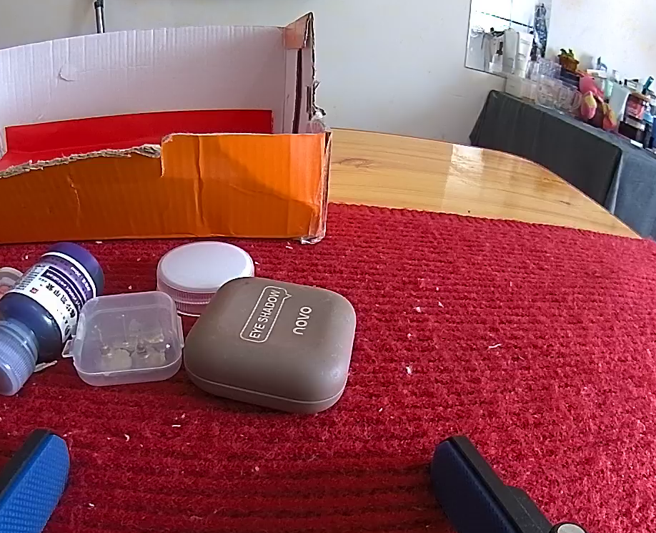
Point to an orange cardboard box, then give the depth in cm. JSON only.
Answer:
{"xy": [109, 200], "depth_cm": 17.7}

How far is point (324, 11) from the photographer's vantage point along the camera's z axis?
44.82 inches

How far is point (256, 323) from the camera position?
12.5 cm

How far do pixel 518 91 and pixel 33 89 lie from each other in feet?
4.317

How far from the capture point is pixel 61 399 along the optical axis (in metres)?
0.109

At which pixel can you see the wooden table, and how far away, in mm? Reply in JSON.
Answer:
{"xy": [466, 172], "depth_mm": 410}

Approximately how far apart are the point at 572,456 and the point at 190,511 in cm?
11.6

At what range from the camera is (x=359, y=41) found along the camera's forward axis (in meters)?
1.192

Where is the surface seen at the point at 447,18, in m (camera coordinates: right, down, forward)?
(0.393, -0.753, 1.168)

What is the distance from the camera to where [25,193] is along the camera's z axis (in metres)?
0.159

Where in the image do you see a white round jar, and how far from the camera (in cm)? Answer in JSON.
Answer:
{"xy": [206, 275], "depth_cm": 15.9}

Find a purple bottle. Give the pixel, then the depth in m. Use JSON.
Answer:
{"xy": [38, 322], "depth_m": 0.114}

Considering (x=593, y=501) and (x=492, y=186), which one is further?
(x=492, y=186)

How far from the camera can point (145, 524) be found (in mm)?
82

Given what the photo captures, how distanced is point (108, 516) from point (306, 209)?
0.510ft

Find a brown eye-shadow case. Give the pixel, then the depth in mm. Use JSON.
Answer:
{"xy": [274, 343], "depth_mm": 119}

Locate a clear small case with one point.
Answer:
[127, 340]

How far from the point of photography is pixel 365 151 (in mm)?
419

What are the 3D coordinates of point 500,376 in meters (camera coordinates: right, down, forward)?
(0.063, 0.037, 0.147)

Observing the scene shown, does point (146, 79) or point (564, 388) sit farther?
point (146, 79)

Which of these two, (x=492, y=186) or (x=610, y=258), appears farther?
(x=492, y=186)

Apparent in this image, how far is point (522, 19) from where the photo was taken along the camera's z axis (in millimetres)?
1170

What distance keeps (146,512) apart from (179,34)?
0.364 m
